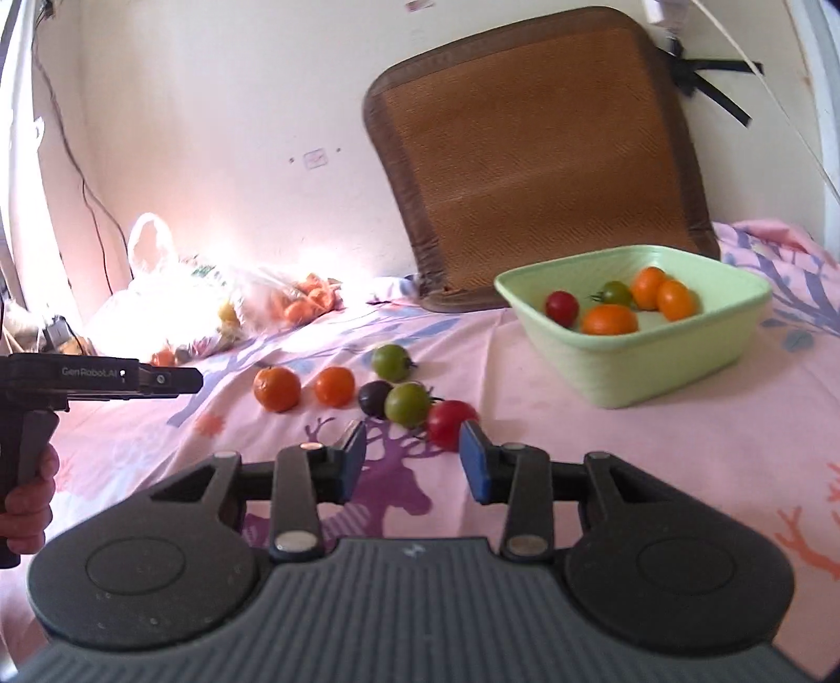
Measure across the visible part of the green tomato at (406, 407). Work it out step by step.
Real size: about 2.7 cm
Endpoints: (399, 424), (417, 382)
Size in pixels = sqrt((417 - 399)^2 + (424 - 382)^2) = 46 px
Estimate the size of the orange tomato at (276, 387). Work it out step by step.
Real size: about 3.5 cm
Endpoints: (276, 367), (276, 412)
Size in pixels = 412 - 367 = 45 px
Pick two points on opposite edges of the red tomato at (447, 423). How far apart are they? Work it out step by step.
Real size: about 2.7 cm
Endpoints: (434, 444), (462, 401)
Size in pixels = sqrt((462 - 434)^2 + (444 - 401)^2) = 51 px
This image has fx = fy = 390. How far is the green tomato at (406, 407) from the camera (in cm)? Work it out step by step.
Depth = focal length * real size / size in pixels = 390 * 2.7 / 46 = 22.9 cm
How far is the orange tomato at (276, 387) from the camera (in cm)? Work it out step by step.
Depth = focal length * real size / size in pixels = 390 * 3.5 / 45 = 30.3 cm
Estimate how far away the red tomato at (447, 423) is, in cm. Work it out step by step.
Depth = focal length * real size / size in pixels = 390 * 2.7 / 51 = 20.6 cm
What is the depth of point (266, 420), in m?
0.28
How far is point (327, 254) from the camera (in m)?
0.56
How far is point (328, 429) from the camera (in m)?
0.26
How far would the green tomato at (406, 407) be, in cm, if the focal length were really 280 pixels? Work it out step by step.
Depth = focal length * real size / size in pixels = 280 * 2.7 / 46 = 16.4 cm
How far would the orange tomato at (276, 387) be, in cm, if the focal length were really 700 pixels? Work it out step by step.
Depth = focal length * real size / size in pixels = 700 * 3.5 / 45 = 54.4 cm
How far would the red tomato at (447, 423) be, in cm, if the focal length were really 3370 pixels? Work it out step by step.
Depth = focal length * real size / size in pixels = 3370 * 2.7 / 51 = 178.4 cm
